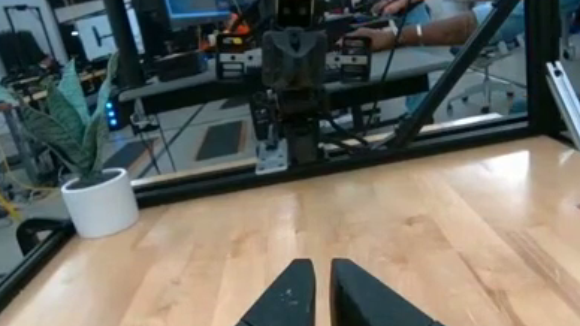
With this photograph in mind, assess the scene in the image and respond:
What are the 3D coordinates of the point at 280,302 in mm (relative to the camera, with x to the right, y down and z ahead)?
(-2, 24, 80)

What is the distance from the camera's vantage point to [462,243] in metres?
0.48

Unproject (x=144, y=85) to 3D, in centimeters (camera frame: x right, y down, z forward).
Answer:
(-36.2, -18.9, 121.1)

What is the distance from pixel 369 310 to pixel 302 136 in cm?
68.7

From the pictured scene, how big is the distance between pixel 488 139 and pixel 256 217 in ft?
1.26

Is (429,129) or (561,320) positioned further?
(429,129)

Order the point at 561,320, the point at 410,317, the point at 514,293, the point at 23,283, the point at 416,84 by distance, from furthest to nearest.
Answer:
the point at 416,84
the point at 23,283
the point at 514,293
the point at 561,320
the point at 410,317

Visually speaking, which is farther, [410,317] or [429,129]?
[429,129]

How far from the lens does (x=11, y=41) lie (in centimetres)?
435.6

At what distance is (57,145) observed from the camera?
66.5cm

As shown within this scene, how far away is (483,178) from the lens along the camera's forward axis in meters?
0.64

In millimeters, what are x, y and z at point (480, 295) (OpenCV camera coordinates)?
(158, 110, 396)

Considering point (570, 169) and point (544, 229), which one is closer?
point (544, 229)

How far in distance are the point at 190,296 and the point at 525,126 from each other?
1.880ft

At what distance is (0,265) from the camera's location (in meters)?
3.08

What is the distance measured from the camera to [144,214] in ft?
2.48

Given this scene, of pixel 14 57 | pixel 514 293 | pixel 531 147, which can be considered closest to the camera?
pixel 514 293

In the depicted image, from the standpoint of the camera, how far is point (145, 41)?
4.098ft

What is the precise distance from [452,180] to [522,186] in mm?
89

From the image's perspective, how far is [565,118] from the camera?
692mm

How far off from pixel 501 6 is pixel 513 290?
1.562 ft

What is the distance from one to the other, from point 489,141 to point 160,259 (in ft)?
1.72

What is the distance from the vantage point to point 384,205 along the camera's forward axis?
611 millimetres
